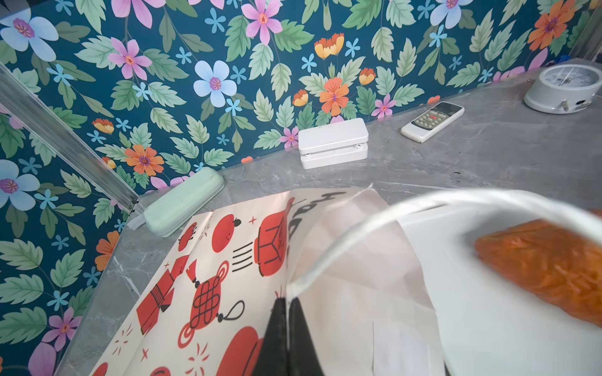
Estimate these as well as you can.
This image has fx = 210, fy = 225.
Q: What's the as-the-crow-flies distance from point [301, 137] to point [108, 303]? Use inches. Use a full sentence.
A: The distance separating point [301, 137] and point [108, 303] is roughly 18.0 in.
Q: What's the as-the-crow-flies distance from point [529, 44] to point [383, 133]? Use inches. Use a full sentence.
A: The distance separating point [529, 44] and point [383, 133] is roughly 15.3 in.
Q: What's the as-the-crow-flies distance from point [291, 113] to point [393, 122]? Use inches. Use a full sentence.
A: The distance separating point [291, 113] and point [393, 122] is roughly 9.7 in.
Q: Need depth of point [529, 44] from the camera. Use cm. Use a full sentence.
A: From the viewpoint of this photo, point [529, 44] is 48.6 cm away.
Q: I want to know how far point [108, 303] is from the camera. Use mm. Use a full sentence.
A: Along the camera's viewing axis, point [108, 303] is 369 mm out.
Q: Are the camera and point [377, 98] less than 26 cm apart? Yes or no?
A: No
